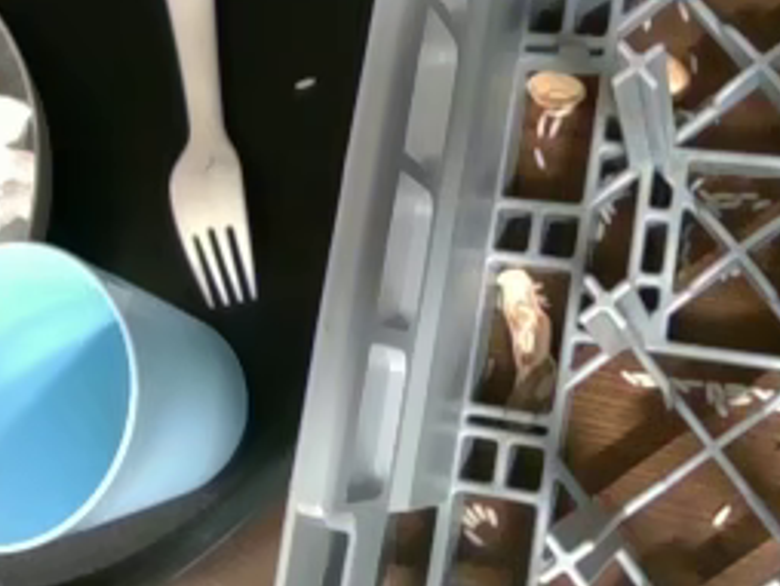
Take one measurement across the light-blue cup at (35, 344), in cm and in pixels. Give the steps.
Real span ≈ 7.5 cm
Edges: (1, 245), (97, 524)
Span in pixels = √((97 − 1)² + (524 − 245)²) = 295 px
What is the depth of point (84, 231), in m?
0.347
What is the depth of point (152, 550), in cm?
31.8
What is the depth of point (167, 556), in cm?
31.1
